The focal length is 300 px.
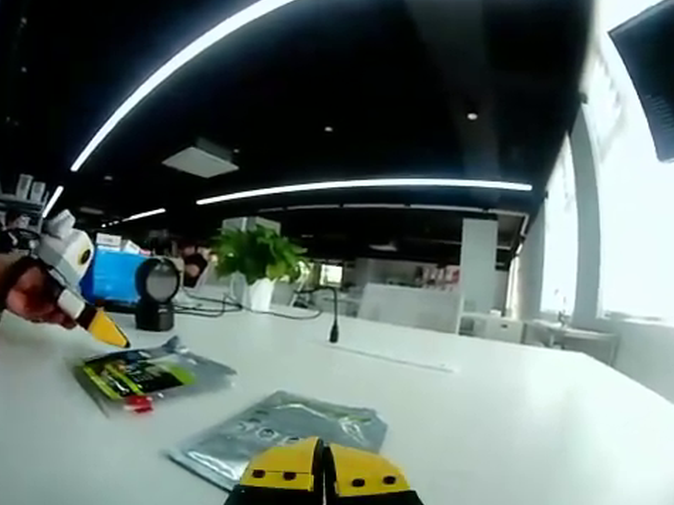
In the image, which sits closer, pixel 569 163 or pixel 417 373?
pixel 417 373

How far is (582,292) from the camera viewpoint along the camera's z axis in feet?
5.723

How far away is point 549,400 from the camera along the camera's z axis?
0.291 metres

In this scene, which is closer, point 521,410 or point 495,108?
point 521,410

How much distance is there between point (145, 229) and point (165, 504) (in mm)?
6641

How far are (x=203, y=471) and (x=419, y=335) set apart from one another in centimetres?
81.1

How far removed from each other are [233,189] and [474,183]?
382.3cm

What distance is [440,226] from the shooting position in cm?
520.2

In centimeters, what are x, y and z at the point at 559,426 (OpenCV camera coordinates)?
(23.9, 17.1, 21.1)

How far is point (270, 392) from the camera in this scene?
0.283 metres

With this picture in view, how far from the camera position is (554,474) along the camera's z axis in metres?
0.130

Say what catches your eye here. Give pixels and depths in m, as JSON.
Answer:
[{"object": "green packet", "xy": [145, 372], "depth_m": 0.225}, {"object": "plant", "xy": [256, 251], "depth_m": 1.009}, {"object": "silver packet", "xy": [277, 433], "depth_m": 0.189}]

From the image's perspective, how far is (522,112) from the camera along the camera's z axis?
2.344 meters

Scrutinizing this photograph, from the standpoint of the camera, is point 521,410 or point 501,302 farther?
point 501,302

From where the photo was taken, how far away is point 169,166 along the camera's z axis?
408.7 centimetres

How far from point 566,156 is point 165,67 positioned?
403.9 centimetres

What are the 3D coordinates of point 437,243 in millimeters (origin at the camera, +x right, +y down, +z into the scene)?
(1759, -193, 5075)

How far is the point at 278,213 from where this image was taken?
18.003 ft
